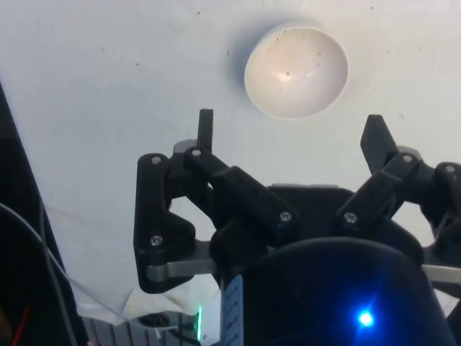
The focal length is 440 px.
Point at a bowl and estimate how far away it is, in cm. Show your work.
Position in the image: (295, 70)
Endpoints: (245, 72), (348, 72)
Size in pixels = 348 - 245 = 103 px
Actual size ≈ 12.1 cm
Distance = focal length * actual size / size in pixels = 440 * 12.1 / 103 = 51.7 cm
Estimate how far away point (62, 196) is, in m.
0.732
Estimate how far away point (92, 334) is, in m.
1.056
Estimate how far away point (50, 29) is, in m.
0.524
